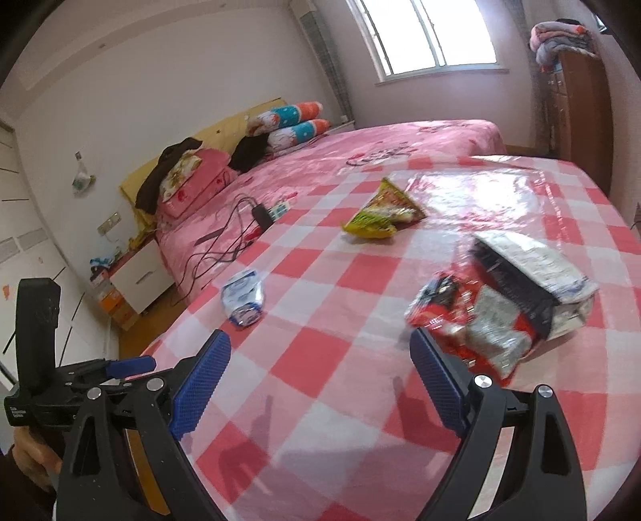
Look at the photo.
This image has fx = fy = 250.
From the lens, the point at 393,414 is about 5.4in away.
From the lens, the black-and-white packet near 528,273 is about 4.8in away.
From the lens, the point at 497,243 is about 6.8in away.
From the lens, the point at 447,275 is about 7.3in away.
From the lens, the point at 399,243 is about 11.1in away.
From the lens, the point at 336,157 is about 45.5in away.
